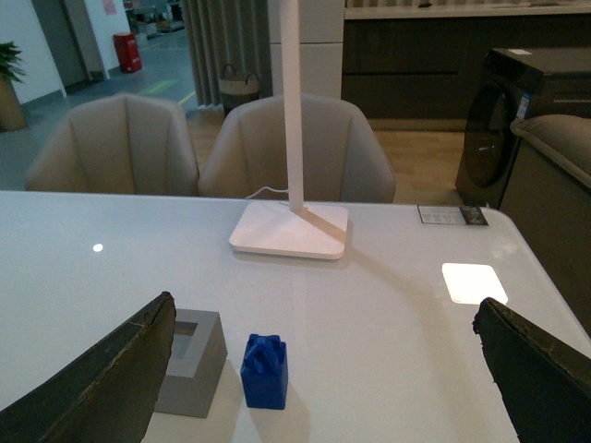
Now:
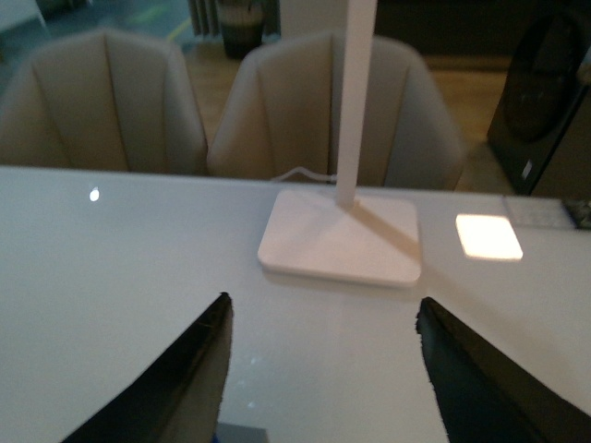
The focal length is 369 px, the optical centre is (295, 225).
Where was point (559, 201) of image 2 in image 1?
[457, 208]
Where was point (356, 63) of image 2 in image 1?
[291, 106]
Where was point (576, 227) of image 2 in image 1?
[467, 223]
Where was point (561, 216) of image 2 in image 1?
[457, 217]
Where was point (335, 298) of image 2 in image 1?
[282, 267]
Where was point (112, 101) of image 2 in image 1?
[127, 145]
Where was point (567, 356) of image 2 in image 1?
[439, 297]
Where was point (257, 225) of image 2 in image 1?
[231, 225]
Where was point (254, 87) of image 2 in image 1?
[235, 132]
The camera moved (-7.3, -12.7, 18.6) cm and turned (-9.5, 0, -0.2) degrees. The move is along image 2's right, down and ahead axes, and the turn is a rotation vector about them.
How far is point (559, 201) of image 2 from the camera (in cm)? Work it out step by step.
Match in image 1: (457, 208)
Lens distortion: small
Corrected for the turn = (457, 208) rotated by (9.5, 0, 0.2) degrees = (461, 146)
Disparity in x = 461 - 559 = -98 px
Pixels from centre = 461 - 295 = 166 px
Depth = (focal length × move right - pixels from centre × move ahead) / disparity = (369 × (-7.3) - 166 × 18.6) / (-98) = (-2693.7 - 3087.6) / (-98) = -5781.3 / (-98) = 59.0 cm
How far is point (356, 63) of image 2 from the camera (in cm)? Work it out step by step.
Match in image 1: (291, 106)
Lens distortion: small
Corrected for the turn = (291, 106) rotated by (9.5, 0, 0.2) degrees = (291, 34)
Disparity in x = 291 - 356 = -65 px
Pixels from centre = 291 - 295 = -4 px
Depth = (focal length × move right - pixels from centre × move ahead) / disparity = (369 × (-7.3) - (-4) × 18.6) / (-65) = (-2693.7 - (-74.4)) / (-65) = -2619.3 / (-65) = 40.3 cm
